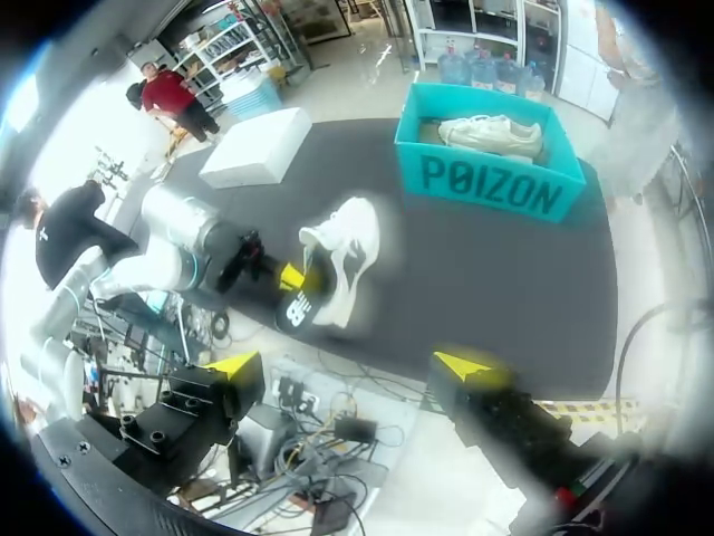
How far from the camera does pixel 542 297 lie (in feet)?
1.18

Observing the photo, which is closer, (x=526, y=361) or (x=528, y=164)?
(x=528, y=164)

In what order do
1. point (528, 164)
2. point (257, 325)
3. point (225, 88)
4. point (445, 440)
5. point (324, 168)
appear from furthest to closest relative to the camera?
point (225, 88)
point (257, 325)
point (445, 440)
point (324, 168)
point (528, 164)

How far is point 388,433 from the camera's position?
0.90m

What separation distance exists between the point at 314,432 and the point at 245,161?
119.9cm

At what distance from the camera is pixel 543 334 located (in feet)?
1.11

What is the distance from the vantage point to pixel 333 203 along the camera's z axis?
58.7 cm

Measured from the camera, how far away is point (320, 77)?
2.46 meters

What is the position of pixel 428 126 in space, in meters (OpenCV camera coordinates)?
(0.231, -0.421, 0.568)

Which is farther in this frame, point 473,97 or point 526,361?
point 473,97

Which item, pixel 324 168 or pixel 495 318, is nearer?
pixel 495 318

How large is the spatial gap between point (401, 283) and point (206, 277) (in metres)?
0.36

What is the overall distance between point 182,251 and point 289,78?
346.2cm

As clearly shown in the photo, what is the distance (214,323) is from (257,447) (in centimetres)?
102.8

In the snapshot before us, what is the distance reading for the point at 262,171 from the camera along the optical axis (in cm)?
64.0

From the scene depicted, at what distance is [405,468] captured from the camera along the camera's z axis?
0.84 metres

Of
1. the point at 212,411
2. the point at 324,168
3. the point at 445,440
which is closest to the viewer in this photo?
the point at 212,411

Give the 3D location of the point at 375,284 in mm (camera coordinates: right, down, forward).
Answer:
(52, 27, 483)

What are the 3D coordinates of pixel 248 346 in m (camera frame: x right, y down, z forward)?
(-0.670, 0.499, 1.400)

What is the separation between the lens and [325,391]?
1049mm

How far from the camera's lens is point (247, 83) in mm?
1773

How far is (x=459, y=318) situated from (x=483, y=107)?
555 millimetres

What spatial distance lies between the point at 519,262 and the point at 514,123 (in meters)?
0.36
